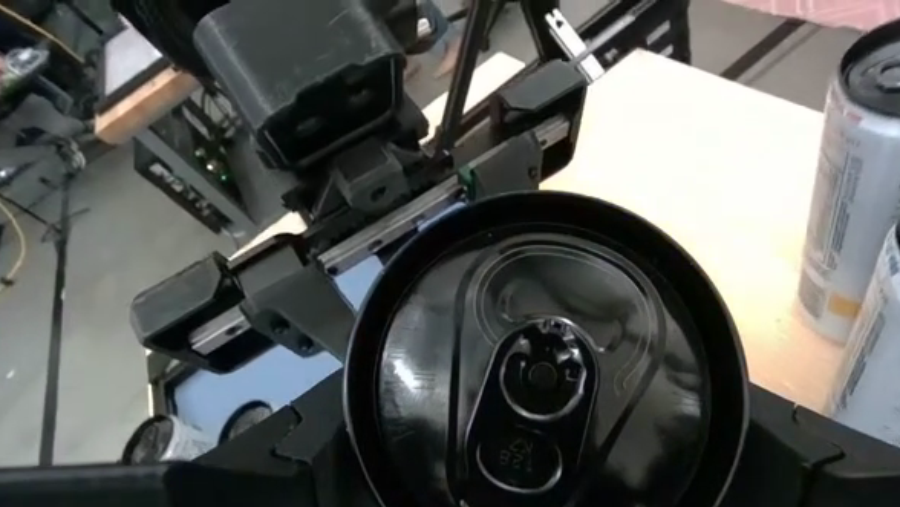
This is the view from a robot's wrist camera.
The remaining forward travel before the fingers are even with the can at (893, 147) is 0.080 m.
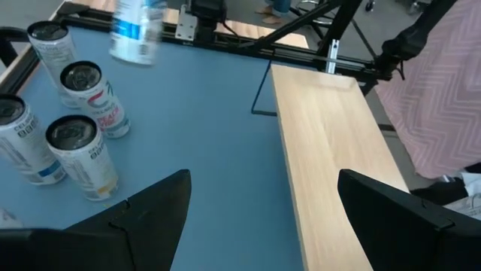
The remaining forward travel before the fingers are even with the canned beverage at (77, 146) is 0.178 m.
